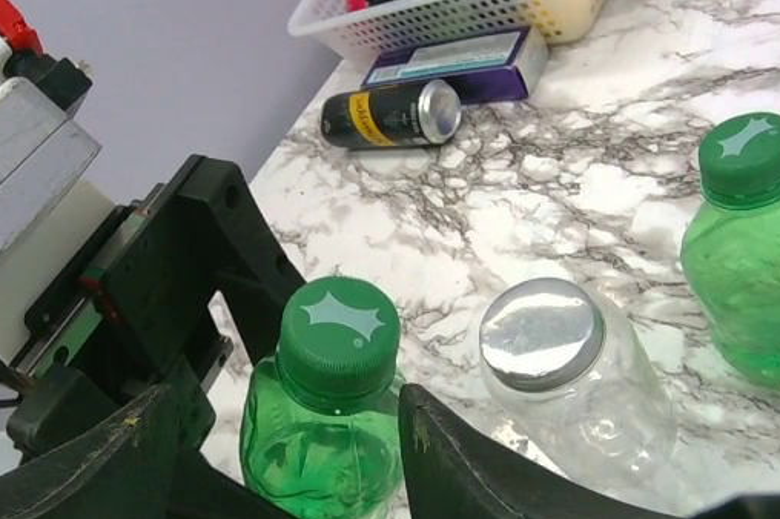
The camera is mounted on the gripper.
**Question:** Treated as a south-up map, would the green bottle at pixel 318,449 lie to the north of the small cap at pixel 541,340?
[a] yes
[b] no
**Answer:** [a]

**Question:** Pushing the small cap at pixel 541,340 from its right side in the image, would it travel toward the middle or the edge of the photo?
[a] the middle
[b] the edge
**Answer:** [a]

**Question:** If the photo were read like a map with north at the top, which of the green cap at pixel 748,155 or the small cap at pixel 541,340 would be further south?
[a] the small cap
[b] the green cap
**Answer:** [a]

**Question:** To slide the green cap at pixel 748,155 to the horizontal centre of the photo, which way should it move, left or right?
[a] left
[b] right
**Answer:** [a]

**Question:** If the green cap at pixel 748,155 stays put and the green bottle at pixel 318,449 is nudged so they separate, which way is the green bottle at pixel 318,449 nudged, right or left, as the camera sees it?
[a] left
[b] right
**Answer:** [a]

